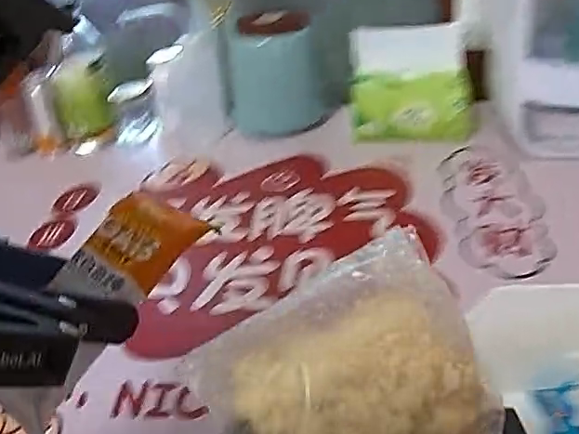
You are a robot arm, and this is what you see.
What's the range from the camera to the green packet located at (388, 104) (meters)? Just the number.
0.598

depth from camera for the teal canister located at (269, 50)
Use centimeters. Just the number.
58.2

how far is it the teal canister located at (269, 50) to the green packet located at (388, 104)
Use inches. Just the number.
5.7

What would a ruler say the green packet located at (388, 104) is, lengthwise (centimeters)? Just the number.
13.3

